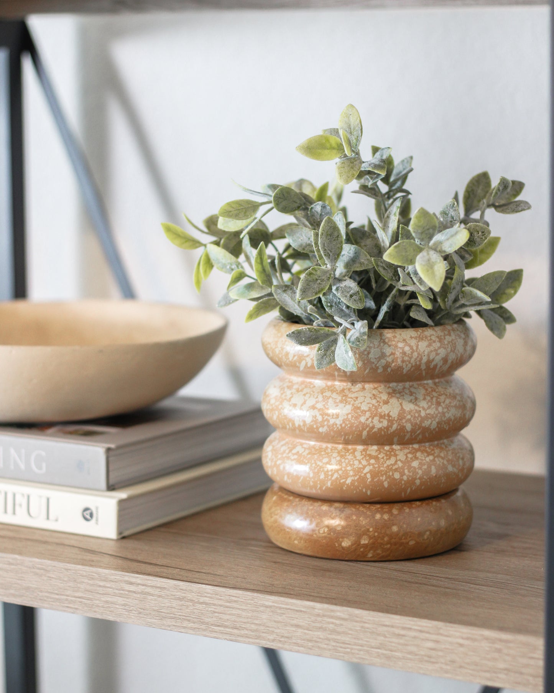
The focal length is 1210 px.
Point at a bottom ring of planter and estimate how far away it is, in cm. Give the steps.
Position in the image: (365, 525)
Edges: (264, 523), (469, 525)
Size in the image = √((469 - 264)² + (525 - 523)²) = 205 px
Actual size ≈ 12.1 cm
Depth = focal length · actual size / size in the image = 1210 · 12.1 / 205 = 71.4 cm
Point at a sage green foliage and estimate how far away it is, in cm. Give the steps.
Position in the image: (359, 254)
Edges: (170, 240), (522, 271)
Size in the image = √((522 - 170)² + (271 - 240)²) = 353 px
Actual size ≈ 20.7 cm
Depth = focal length · actual size / size in the image = 1210 · 20.7 / 353 = 71.0 cm
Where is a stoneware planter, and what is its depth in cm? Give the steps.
Position in the image: (370, 445)
Edges: (330, 557), (411, 328)
Size in the image = √((411 - 330)² + (557 - 328)²) = 243 px
Actual size ≈ 14.2 cm
Depth = focal length · actual size / size in the image = 1210 · 14.2 / 243 = 70.7 cm
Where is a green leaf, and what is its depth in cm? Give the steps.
Position in the image: (392, 221)
Edges: (388, 244), (395, 199)
Size in the image = √((395 - 388)² + (244 - 199)²) = 46 px
Actual size ≈ 2.6 cm
Depth = focal length · actual size / size in the image = 1210 · 2.6 / 46 = 68.4 cm
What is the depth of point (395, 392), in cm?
70.5
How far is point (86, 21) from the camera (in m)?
1.10
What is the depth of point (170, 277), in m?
1.09
